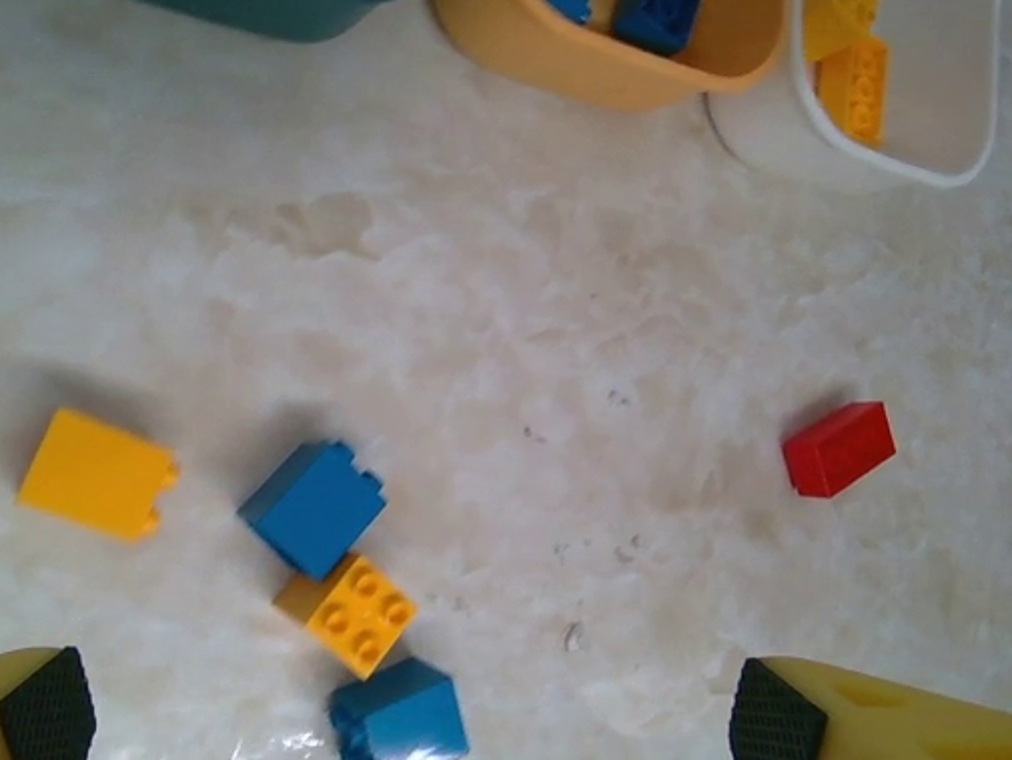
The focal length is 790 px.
What's the camera depth reading for the studded orange-yellow brick at pixel <357, 614>? Report lengths in centimeters. Digits only.
27.5
What's the camera depth reading for the red brick at pixel <838, 448>? Report lengths in centimeters. Digits only.
41.9
What's the camera depth reading for the plain orange-yellow brick at pixel <99, 474>? Report lengths in centimeters. Digits only.
24.6
What's the camera depth reading for the blue brick at pixel <315, 508>? Report lengths in centimeters. Digits only.
27.8
